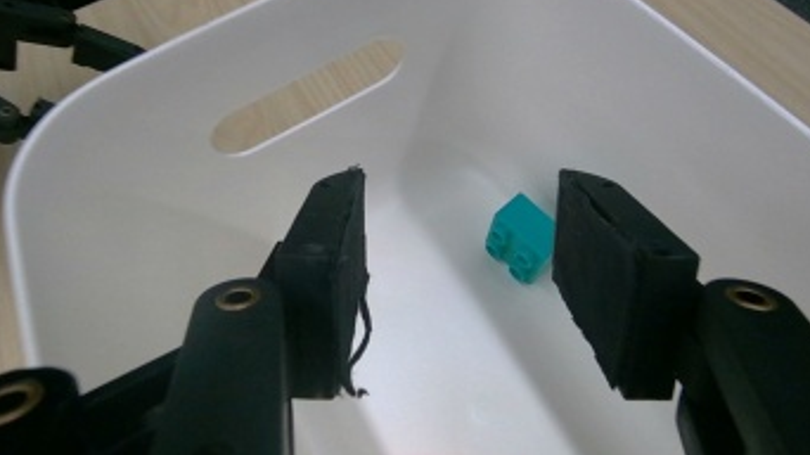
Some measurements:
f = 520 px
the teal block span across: 0.031 metres
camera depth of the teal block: 0.241 metres
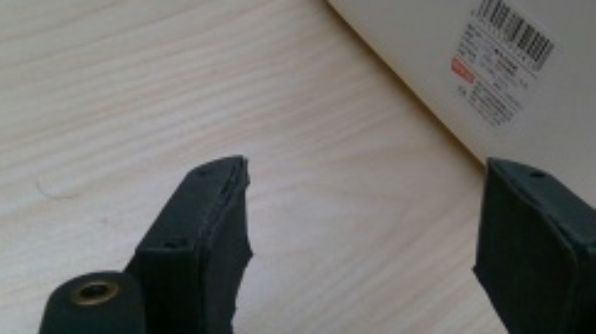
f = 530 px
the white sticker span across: 0.027 metres
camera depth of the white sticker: 0.147 metres
